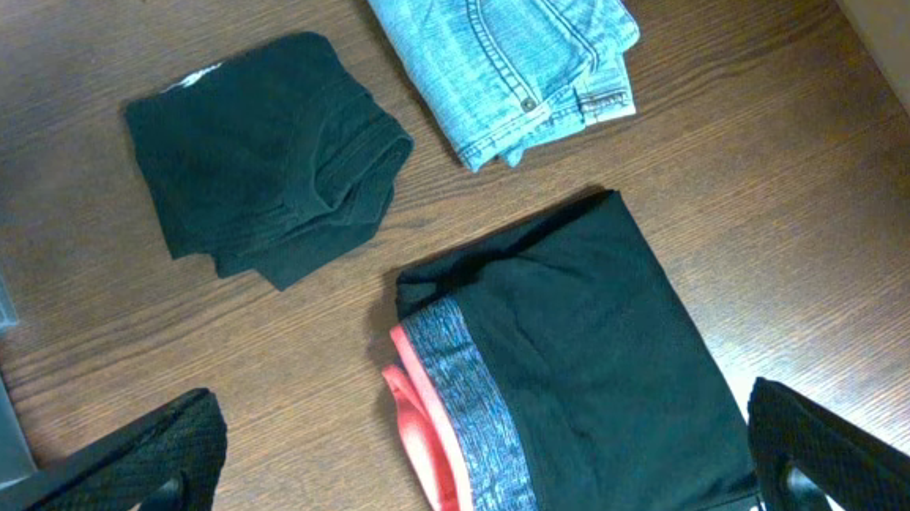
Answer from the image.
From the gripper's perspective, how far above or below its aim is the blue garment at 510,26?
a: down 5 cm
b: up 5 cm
b
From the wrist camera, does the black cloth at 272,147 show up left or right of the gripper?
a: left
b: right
a
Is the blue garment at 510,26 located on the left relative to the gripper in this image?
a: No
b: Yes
a
